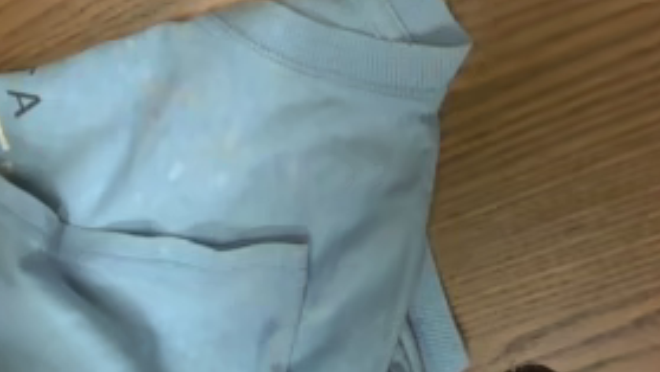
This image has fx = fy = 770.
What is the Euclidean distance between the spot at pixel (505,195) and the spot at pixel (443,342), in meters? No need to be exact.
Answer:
0.06 meters
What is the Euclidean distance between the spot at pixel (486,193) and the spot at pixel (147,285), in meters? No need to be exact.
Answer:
0.13 meters
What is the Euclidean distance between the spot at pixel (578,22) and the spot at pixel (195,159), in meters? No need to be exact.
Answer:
0.14 meters
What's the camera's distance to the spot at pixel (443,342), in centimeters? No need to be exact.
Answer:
30 centimeters
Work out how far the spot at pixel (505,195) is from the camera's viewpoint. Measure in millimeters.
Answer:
290 millimeters
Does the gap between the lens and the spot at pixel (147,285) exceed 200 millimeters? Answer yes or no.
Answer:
Yes
